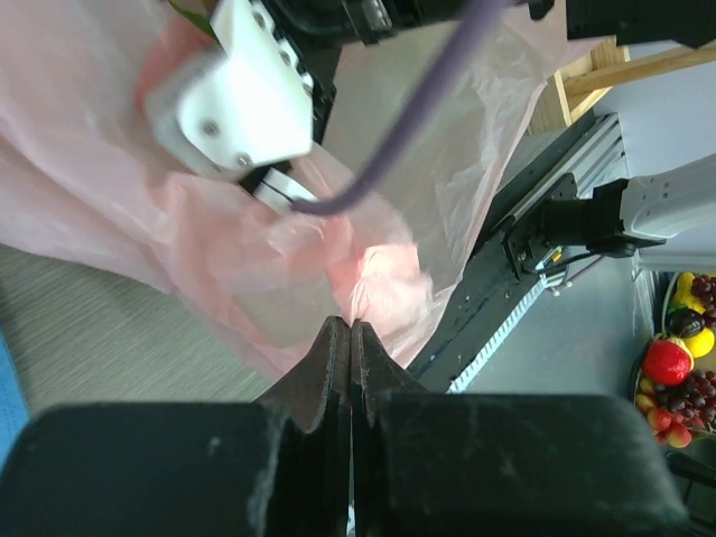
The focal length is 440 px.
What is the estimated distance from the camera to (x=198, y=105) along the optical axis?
150 mm

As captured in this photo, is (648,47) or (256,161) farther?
(648,47)

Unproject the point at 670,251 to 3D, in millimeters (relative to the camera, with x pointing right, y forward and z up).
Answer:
(591, 821, 32)

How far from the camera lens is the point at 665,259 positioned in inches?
32.98

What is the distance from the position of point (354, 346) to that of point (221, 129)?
0.313 ft

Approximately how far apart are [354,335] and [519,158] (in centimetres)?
52.7

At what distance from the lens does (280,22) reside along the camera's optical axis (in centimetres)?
18.9

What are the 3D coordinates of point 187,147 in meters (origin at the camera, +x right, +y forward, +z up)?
(-0.063, 0.161, 0.044)

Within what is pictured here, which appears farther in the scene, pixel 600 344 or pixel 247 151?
pixel 600 344

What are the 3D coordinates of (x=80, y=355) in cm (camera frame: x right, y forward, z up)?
(-17.5, 27.4, -5.5)

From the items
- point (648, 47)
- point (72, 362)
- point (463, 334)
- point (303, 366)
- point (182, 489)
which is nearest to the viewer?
point (182, 489)

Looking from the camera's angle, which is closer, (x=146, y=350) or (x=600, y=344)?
(x=146, y=350)

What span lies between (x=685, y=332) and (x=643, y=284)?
13.8 cm

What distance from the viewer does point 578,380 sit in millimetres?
707

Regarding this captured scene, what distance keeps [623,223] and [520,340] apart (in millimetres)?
195

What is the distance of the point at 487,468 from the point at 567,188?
0.690 metres

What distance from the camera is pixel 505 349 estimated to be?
571mm

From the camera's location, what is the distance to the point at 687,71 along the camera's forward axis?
0.666m

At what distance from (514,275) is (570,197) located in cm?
17.2

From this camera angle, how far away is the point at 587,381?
2.389ft

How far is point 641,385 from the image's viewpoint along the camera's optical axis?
2.718 feet

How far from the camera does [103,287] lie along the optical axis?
0.280 m

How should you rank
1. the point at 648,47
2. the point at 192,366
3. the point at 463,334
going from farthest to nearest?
the point at 648,47 → the point at 463,334 → the point at 192,366
